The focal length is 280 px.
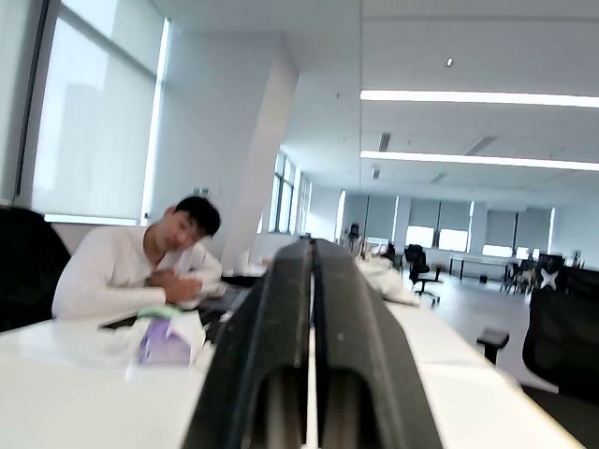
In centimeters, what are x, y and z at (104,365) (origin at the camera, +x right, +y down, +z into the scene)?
(-40.9, 26.0, 58.3)

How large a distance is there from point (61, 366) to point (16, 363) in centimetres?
8.5

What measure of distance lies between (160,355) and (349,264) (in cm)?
66.8

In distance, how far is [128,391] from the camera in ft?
1.66

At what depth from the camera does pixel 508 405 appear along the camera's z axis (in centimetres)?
58.7

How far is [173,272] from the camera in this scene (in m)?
1.22

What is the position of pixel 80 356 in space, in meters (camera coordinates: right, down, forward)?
(-0.480, 0.254, 0.608)

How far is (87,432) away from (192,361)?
242 mm

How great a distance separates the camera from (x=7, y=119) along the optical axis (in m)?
1.63

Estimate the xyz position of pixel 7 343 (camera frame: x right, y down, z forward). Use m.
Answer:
(-0.659, 0.234, 0.621)

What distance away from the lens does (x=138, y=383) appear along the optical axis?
1.753 feet

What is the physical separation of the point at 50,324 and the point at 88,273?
0.577ft

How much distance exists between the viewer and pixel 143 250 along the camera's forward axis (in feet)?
3.73

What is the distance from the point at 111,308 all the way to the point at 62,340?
0.22 m

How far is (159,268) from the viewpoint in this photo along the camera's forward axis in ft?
3.97

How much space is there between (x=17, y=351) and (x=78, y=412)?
305mm

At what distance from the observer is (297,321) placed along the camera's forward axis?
62 millimetres

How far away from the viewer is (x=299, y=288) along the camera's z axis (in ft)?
0.22
